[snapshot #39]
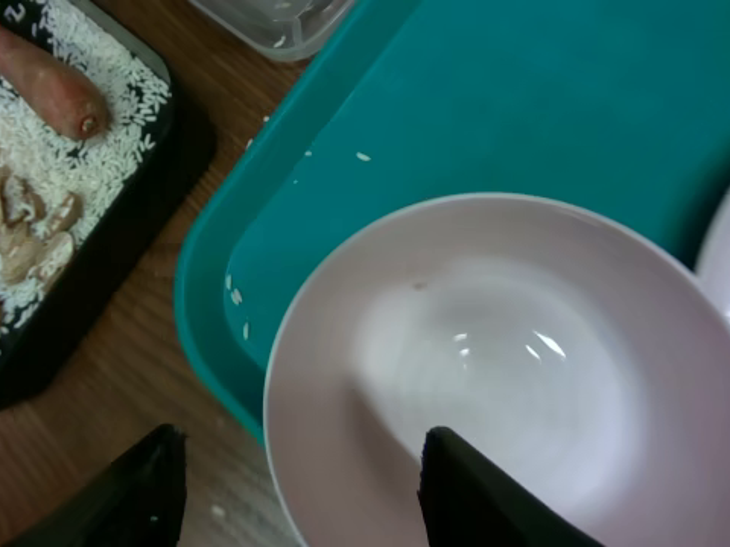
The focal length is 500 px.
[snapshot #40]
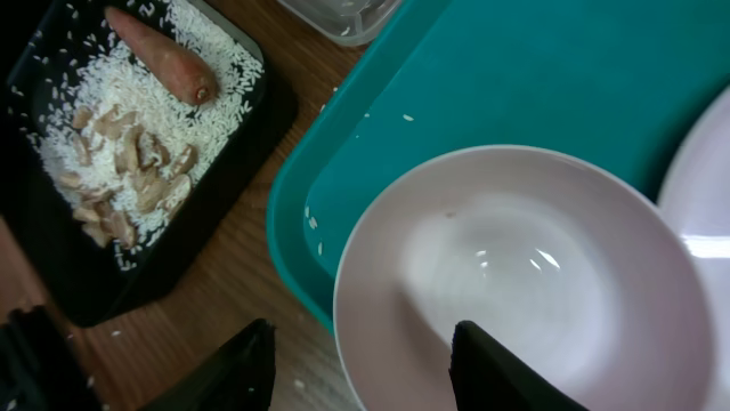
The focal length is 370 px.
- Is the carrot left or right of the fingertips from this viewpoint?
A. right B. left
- B
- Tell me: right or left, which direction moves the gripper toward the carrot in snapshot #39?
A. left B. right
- A
